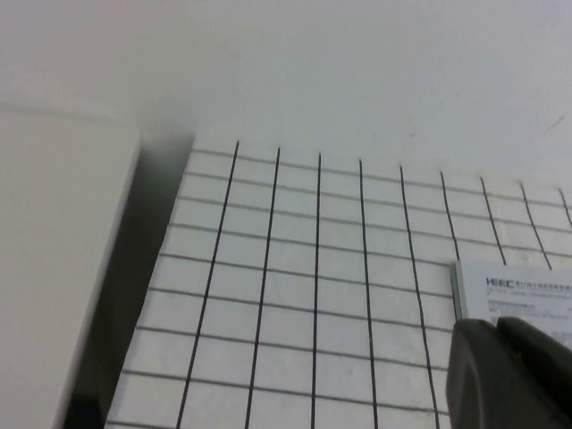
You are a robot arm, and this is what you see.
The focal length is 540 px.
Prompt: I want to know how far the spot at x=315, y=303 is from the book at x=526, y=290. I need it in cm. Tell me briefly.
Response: Measured point to point, the spot at x=315, y=303 and the book at x=526, y=290 are 22.0 centimeters apart.

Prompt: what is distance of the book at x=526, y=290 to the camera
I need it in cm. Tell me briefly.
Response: The estimated depth of the book at x=526, y=290 from the camera is 54.6 centimeters.

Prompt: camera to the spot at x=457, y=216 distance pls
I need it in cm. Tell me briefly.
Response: The camera is separated from the spot at x=457, y=216 by 61.5 centimeters.

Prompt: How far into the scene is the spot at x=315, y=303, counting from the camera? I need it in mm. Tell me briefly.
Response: In camera coordinates, the spot at x=315, y=303 has a depth of 499 millimeters.

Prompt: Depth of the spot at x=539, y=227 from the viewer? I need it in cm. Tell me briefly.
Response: From the lens, the spot at x=539, y=227 is about 62.2 centimeters away.

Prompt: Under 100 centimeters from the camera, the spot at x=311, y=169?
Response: yes

